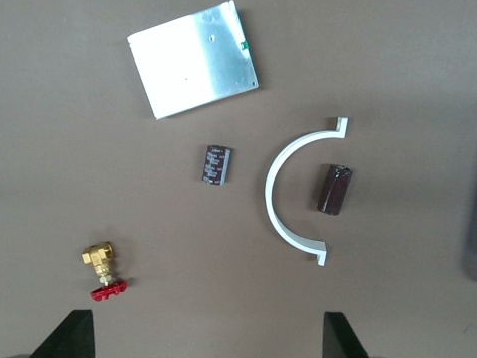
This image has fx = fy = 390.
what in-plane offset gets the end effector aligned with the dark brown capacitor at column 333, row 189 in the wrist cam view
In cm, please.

14 cm to the right, then 3 cm up

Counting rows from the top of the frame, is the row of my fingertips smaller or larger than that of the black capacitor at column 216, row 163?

larger

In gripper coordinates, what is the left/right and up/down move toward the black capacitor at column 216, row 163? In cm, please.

1 cm to the left, then 6 cm up

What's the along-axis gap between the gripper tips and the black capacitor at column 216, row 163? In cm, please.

~33 cm

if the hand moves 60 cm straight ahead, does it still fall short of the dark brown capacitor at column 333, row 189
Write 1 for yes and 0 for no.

0

